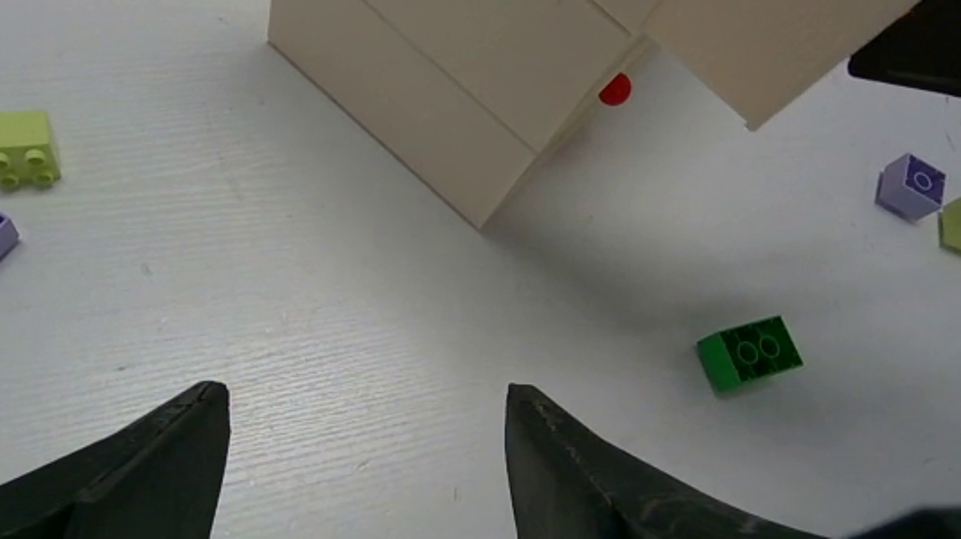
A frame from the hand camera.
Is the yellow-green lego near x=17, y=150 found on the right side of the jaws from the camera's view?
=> nope
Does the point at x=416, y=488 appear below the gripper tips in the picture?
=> yep
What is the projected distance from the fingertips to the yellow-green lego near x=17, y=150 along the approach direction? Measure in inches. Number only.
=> 7.4
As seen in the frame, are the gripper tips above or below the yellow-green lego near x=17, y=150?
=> below
